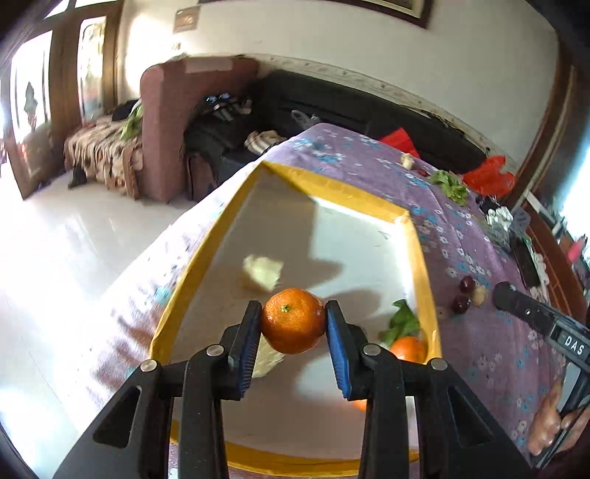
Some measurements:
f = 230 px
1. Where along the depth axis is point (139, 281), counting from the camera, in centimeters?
The camera sees point (139, 281) at a depth of 18.4cm.
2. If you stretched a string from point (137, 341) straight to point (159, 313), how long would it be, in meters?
A straight line from point (137, 341) to point (159, 313) would be 0.034m long.
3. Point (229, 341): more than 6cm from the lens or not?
Yes.
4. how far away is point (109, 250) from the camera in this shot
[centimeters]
In this image, the depth of point (109, 250) is roughly 101.0cm.
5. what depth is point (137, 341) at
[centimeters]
In camera coordinates, point (137, 341) has a depth of 14.5cm.
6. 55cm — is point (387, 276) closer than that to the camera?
Yes.
